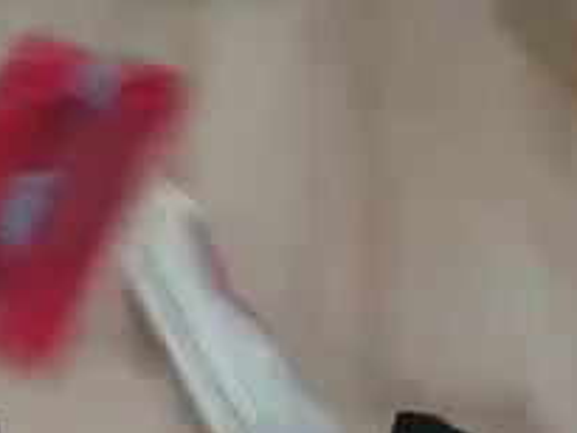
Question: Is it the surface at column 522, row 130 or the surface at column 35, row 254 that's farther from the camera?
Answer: The surface at column 522, row 130 is deeper.

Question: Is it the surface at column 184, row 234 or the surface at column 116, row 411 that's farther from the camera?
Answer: The surface at column 184, row 234 is deeper.

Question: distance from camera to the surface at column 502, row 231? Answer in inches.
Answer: 10.7 inches from the camera.

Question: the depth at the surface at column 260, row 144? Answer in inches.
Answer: I'd say 11.4 inches.

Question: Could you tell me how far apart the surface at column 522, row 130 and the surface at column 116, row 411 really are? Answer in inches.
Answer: They're about 5.9 inches apart.

